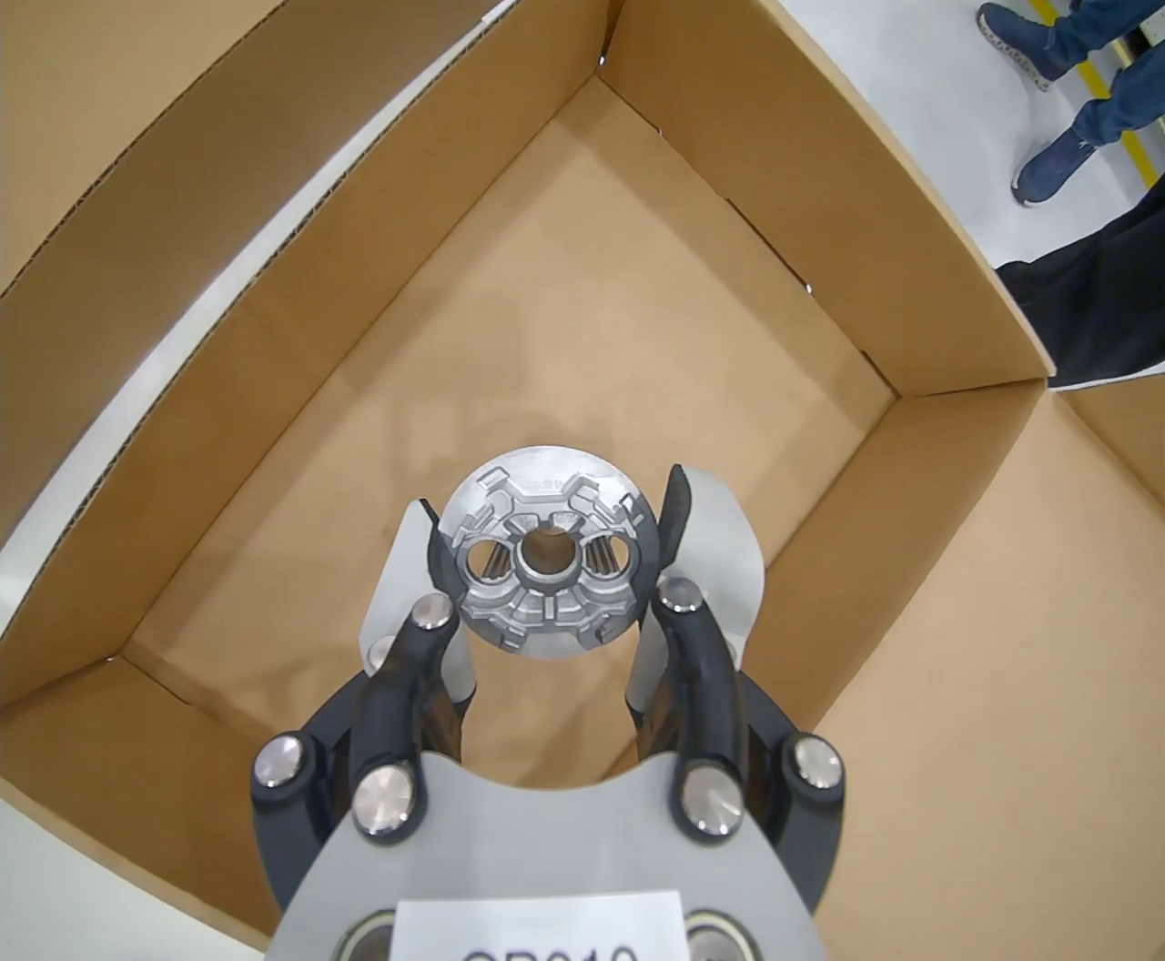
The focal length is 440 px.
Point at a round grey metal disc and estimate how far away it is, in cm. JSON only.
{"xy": [546, 573], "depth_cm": 11.2}
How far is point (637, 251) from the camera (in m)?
0.20
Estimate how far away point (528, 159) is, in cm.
18.5
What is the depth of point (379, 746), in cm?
6.4
